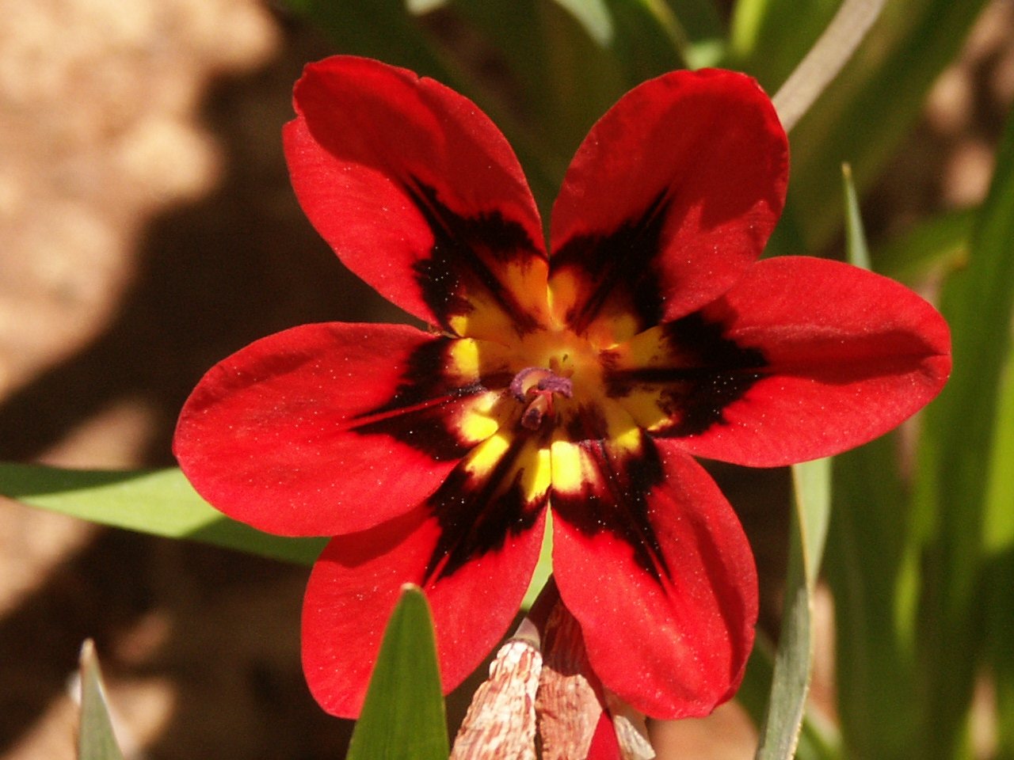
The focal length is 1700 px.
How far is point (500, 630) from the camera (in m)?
0.12
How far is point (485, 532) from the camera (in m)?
0.12
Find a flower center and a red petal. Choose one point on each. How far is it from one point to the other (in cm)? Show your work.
Flower center: at (539, 393), depth: about 12.6 cm
Red petal: at (332, 427), depth: about 11.9 cm
Difference across the image: about 1.5 cm
Depth difference = 12.6 - 11.9 = 0.7 cm
Total distance = sqrt(difference across the image^2 + depth difference^2) = sqrt(1.5^2 + 0.7^2) = 1.7 cm
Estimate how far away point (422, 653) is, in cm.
10.1
